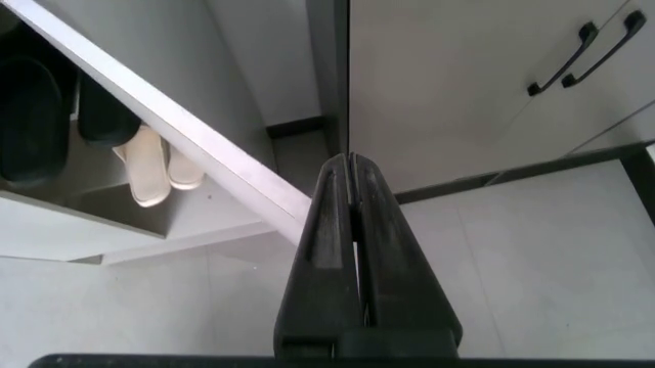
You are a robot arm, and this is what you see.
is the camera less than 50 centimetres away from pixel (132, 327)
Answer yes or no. no
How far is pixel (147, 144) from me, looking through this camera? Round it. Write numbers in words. sixty-six centimetres
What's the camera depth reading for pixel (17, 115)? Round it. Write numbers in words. forty-one centimetres
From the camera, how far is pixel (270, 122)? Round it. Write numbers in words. one hundred five centimetres
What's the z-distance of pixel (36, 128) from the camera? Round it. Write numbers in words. forty-one centimetres
